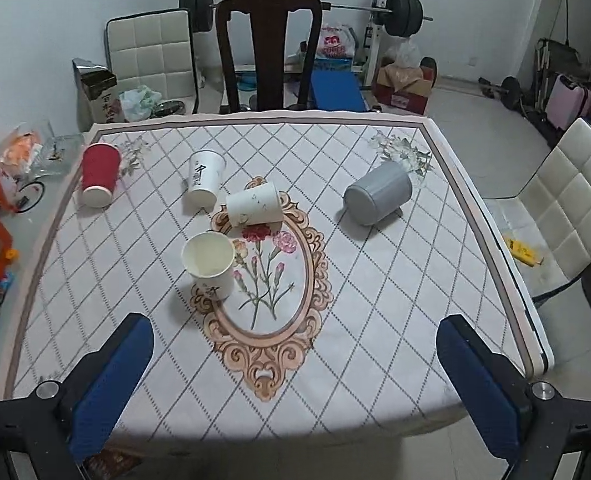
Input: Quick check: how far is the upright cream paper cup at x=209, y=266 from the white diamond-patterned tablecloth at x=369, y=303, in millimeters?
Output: About 243 mm.
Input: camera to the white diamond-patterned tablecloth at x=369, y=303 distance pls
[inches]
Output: 20 in.
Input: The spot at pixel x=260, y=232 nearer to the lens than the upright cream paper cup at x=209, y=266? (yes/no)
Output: no
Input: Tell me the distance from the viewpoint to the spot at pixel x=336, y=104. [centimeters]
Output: It's about 176 cm away.
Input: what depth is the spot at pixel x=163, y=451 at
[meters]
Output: Roughly 0.40 m from the viewpoint.
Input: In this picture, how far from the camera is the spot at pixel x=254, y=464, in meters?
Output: I'd estimate 0.91 m.
